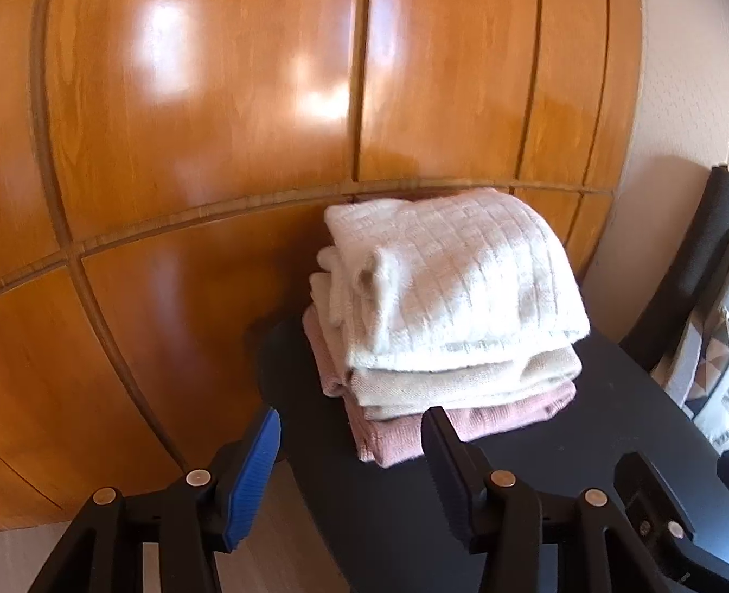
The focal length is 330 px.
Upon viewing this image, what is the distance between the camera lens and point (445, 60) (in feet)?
1.56

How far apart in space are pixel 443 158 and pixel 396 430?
50.3 centimetres

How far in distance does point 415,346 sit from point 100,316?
51.2 centimetres

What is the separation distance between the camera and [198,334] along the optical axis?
56.3cm

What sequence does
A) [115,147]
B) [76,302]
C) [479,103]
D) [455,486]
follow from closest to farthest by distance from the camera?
[455,486] → [115,147] → [76,302] → [479,103]

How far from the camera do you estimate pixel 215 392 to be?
0.66 meters

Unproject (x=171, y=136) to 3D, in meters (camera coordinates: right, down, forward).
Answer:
(-0.261, -0.227, 0.366)

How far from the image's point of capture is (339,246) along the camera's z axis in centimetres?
42.2

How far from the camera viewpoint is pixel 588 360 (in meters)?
0.45

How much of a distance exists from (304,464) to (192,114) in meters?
0.49

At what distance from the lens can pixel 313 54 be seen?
1.288ft

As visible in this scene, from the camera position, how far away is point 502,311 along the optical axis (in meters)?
0.33

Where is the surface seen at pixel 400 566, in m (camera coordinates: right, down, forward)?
(0.041, 0.277, 0.262)

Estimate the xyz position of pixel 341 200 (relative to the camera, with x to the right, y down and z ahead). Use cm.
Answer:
(-3.8, -16.4, 55.5)

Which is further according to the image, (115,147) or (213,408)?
(213,408)

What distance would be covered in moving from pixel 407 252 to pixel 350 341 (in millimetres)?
127

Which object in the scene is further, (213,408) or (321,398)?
(213,408)

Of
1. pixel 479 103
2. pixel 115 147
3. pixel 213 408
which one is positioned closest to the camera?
pixel 115 147

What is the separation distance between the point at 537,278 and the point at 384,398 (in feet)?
0.71

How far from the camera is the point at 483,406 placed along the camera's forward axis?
364 mm

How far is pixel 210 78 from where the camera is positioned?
13.69 inches

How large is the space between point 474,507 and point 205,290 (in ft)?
1.81
